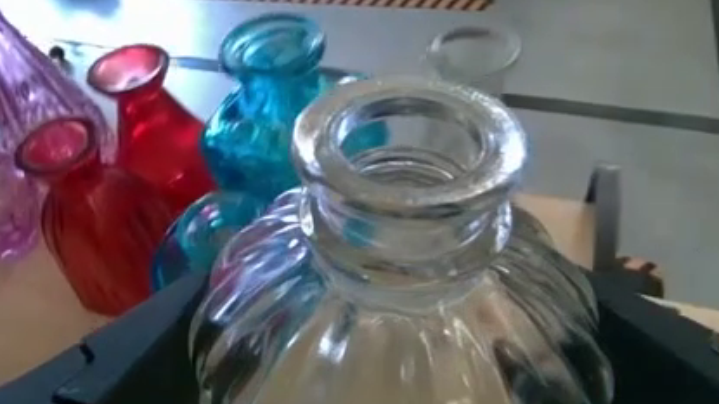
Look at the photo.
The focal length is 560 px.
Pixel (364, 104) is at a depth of 8 centimeters.
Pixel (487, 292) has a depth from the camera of 8 centimeters.
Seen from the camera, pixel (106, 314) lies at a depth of 30 centimeters.
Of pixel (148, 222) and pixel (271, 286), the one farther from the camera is pixel (148, 222).
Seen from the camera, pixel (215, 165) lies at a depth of 26 centimeters.
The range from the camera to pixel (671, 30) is 214 centimeters.
